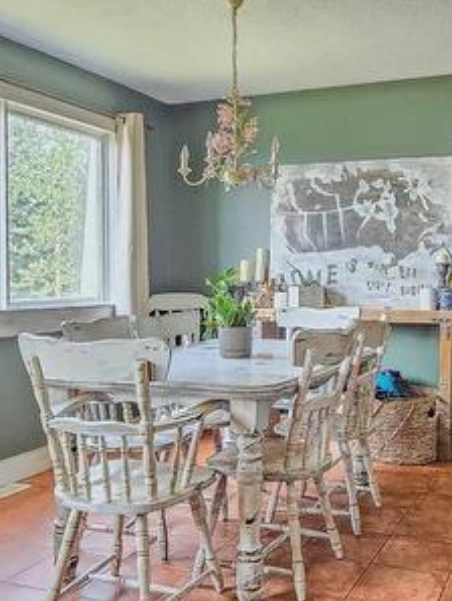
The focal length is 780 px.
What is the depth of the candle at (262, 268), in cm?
522.3
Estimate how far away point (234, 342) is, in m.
3.31
